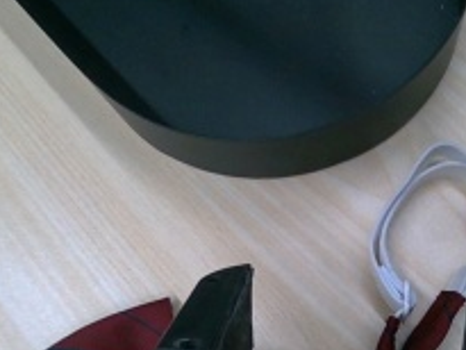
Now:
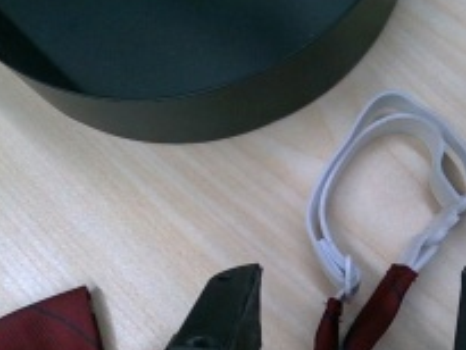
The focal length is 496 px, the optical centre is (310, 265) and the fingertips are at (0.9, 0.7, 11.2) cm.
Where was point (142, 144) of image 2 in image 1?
[222, 177]
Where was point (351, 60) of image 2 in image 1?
[408, 114]
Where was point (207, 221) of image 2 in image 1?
[278, 246]
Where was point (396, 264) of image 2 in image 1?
[445, 291]
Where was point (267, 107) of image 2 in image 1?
[334, 151]
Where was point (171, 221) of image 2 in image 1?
[246, 245]
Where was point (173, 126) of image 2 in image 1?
[251, 162]
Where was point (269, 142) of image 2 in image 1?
[334, 180]
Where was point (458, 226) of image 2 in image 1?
out of view
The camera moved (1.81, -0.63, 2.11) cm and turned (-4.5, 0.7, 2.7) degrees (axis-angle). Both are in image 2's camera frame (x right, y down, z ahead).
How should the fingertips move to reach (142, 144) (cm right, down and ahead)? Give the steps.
Match in image 1: (222, 177)
Lens distortion: small
With the camera's turn undone = (222, 177) rotated by (4.5, -0.7, -2.7) degrees = (209, 140)
Shift in x = 209 - 142 = 67 px
Pixels from centre = 209 - 310 = -101 px
Depth = (focal length * move right - pixels from centre * move ahead) / shift = (496 * 1.81 - (-101) * 2.11) / 67 = (897.76 - (-213.11)) / 67 = 1110.87 / 67 = 16.6 cm
Right of the camera = (x - centre x) * depth / focal length = (142 - 310) * 16.6 / 496 = -5.6 cm
Down from the camera = (y - centre y) * depth / focal length = (144 - 265) * 16.6 / 496 = -4.0 cm
Offset = (right, down, depth) - fingertips = (-5.6, -4.0, 16.6) - (0.9, 0.7, 11.2) = (-6.5, -4.7, 5.4) cm
Between the fingers? no
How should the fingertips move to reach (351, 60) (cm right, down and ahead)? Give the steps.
Match in image 1: (408, 114)
Lens distortion: small
With the camera's turn undone = (408, 114) rotated by (4.5, -0.7, -2.7) degrees = (396, 66)
Shift in x = 396 - 351 = 45 px
Pixels from centre = 396 - 310 = 86 px
Depth = (focal length * move right - pixels from centre * move ahead) / shift = (496 * 1.81 - 86 * 2.11) / 45 = (897.76 - 181.46) / 45 = 716.3 / 45 = 15.9 cm
Right of the camera = (x - centre x) * depth / focal length = (351 - 310) * 15.9 / 496 = 1.3 cm
Down from the camera = (y - centre y) * depth / focal length = (60 - 265) * 15.9 / 496 = -6.6 cm
Offset = (right, down, depth) - fingertips = (1.3, -6.6, 15.9) - (0.9, 0.7, 11.2) = (0.4, -7.3, 4.7) cm
Between the fingers? no
